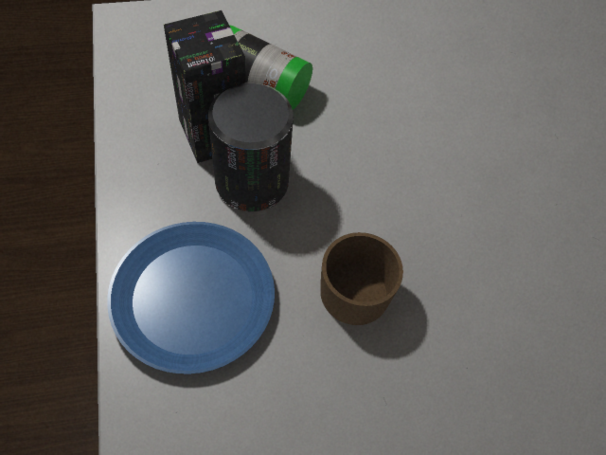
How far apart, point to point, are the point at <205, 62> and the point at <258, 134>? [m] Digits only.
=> 0.078
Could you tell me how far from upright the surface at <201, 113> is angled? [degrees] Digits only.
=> 0
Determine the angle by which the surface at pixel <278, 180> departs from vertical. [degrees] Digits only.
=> 0
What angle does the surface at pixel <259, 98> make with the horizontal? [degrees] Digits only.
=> 0
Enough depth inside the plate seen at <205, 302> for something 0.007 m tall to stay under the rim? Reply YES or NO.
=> YES
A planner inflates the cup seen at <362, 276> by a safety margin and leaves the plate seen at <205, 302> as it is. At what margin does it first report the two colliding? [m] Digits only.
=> 0.042
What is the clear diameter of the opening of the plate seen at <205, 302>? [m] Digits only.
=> 0.142
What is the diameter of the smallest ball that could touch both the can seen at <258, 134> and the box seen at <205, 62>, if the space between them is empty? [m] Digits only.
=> 0.005
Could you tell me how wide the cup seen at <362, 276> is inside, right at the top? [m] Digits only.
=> 0.064
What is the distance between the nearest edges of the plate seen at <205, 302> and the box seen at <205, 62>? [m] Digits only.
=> 0.076
